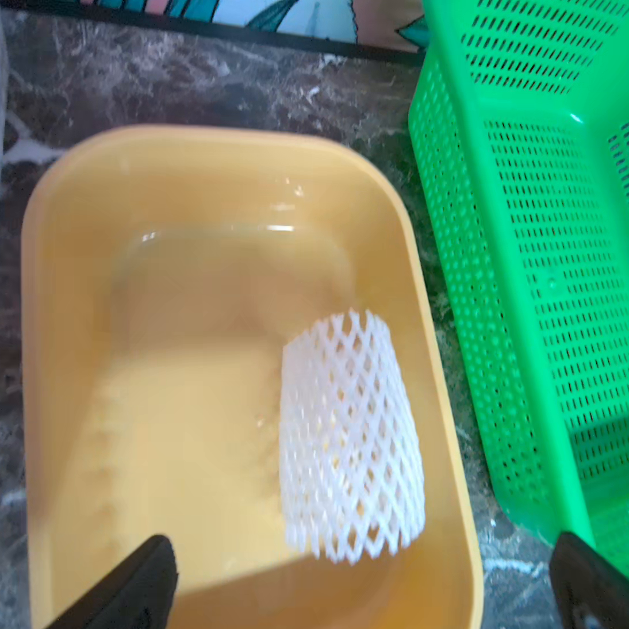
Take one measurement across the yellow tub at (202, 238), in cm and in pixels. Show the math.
Physical size ≈ 16.3 cm
Edges: (26, 413), (447, 403)
Apparent size = √((447 - 26)² + (413 - 403)²) = 421 px
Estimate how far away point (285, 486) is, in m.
0.18
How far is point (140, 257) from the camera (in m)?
0.21
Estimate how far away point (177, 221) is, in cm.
21.3
